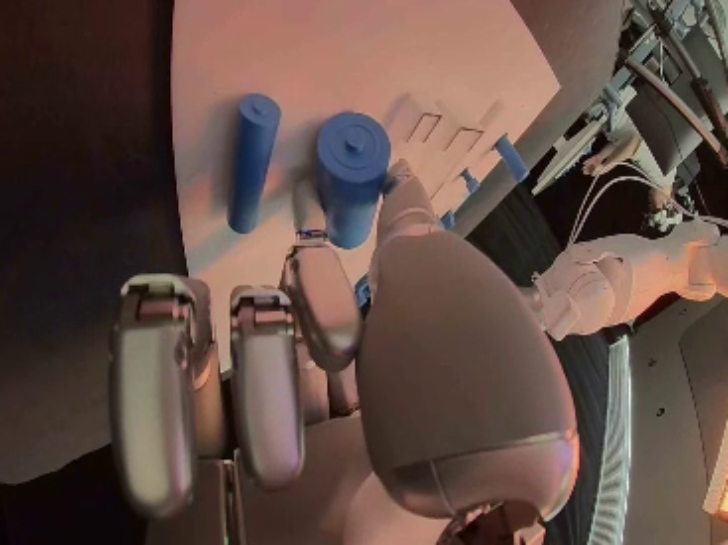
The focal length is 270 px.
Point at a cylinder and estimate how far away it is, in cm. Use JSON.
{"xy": [258, 119], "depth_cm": 7.4}
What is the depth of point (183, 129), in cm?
7.2
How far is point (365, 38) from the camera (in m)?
0.09
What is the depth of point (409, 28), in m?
0.10
